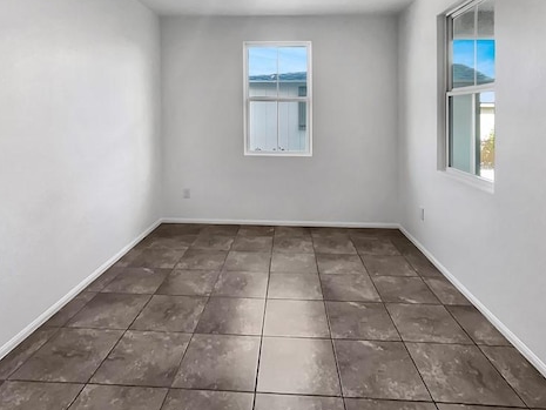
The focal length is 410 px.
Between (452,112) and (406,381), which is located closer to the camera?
(406,381)

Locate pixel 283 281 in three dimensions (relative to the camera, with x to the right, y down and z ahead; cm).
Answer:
(8, 60, 331)

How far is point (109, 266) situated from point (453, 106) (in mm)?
3250

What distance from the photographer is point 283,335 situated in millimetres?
2482

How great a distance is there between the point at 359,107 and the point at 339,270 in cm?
218

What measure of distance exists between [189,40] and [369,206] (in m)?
2.93

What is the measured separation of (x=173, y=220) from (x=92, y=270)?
1.87 metres

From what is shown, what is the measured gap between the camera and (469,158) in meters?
3.16

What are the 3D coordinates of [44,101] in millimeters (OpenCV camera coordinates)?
(-1430, -647, 2491)

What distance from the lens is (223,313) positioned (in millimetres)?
2761

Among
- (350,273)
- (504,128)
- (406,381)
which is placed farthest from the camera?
(350,273)

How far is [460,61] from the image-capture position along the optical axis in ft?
10.6

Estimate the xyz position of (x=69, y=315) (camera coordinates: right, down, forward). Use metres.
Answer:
(-1.34, 0.72, 2.71)

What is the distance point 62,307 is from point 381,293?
7.39ft

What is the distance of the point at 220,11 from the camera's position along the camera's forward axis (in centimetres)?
440

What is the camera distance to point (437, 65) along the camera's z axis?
3.48 meters

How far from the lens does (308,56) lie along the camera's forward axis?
4794 mm

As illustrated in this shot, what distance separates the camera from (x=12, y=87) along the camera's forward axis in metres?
2.19

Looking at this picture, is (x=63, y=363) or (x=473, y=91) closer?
(x=63, y=363)

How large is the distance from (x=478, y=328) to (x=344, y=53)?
3336mm

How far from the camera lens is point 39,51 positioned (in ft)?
7.91

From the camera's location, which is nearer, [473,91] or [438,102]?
[473,91]

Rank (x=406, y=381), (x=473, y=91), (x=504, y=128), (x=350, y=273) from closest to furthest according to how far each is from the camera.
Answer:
(x=406, y=381)
(x=504, y=128)
(x=473, y=91)
(x=350, y=273)
